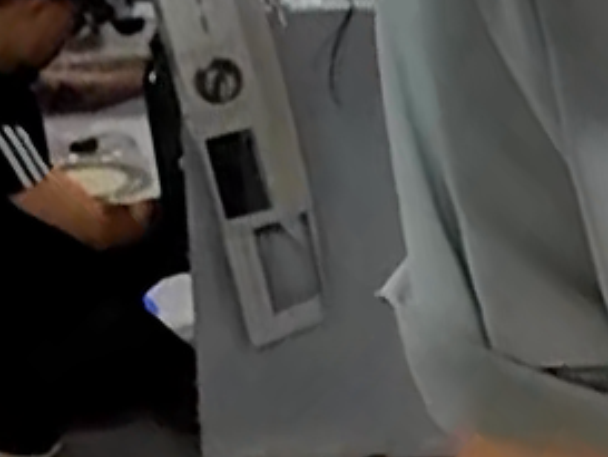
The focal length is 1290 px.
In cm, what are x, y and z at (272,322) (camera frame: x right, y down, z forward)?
(-4.6, 13.8, 189.5)

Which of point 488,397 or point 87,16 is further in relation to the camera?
point 87,16

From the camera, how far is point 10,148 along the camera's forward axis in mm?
1756

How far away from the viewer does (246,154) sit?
178.0cm

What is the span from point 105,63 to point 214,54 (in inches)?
29.19

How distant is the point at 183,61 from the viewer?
1.70 m

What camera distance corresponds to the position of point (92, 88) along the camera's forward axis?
230.5 centimetres

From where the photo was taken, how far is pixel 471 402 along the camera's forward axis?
29.1cm

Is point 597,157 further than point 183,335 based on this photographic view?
No

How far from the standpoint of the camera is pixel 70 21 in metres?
1.93

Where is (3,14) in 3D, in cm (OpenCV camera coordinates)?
(-41.5, -29.4, 181.6)

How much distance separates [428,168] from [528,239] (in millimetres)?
31

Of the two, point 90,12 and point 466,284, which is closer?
point 466,284

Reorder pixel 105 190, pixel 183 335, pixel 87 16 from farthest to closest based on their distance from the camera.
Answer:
1. pixel 105 190
2. pixel 183 335
3. pixel 87 16

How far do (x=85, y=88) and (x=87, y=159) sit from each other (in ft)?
1.73

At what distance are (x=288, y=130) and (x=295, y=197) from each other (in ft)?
0.34

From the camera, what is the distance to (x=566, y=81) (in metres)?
0.24

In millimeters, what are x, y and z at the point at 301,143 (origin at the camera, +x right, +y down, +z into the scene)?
(-3, -115, 1769)

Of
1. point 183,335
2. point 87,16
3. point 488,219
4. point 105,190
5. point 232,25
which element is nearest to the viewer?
point 488,219

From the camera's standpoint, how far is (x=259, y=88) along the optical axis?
1.71 m

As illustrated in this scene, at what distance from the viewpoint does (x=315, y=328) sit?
196.3 cm

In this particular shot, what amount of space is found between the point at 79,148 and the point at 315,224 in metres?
1.05

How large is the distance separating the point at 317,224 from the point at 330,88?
0.661 feet
